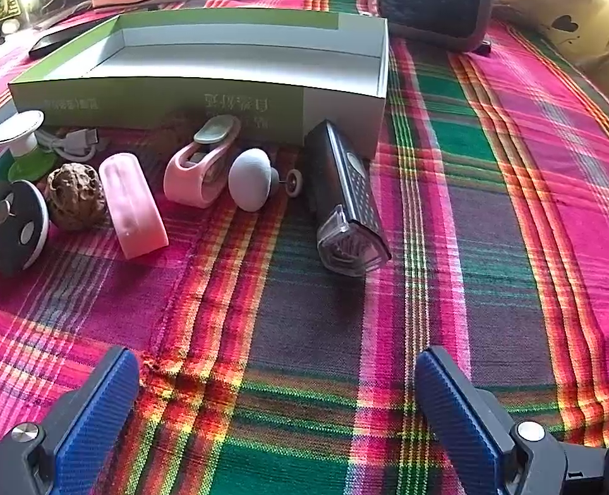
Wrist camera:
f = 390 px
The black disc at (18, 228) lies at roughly 13.1 centimeters from the camera.
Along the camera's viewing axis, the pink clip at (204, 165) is 15.3 centimeters out.
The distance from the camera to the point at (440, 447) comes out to 10.3 centimeters.
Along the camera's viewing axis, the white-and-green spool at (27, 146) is 16.8 centimeters out.
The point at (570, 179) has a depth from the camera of 19.9 centimeters.
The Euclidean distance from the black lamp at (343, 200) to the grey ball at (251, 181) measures 4.1 centimeters.
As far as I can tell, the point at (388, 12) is 31.2 centimeters from the camera.
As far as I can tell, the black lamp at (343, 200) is 13.2 centimeters from the camera.
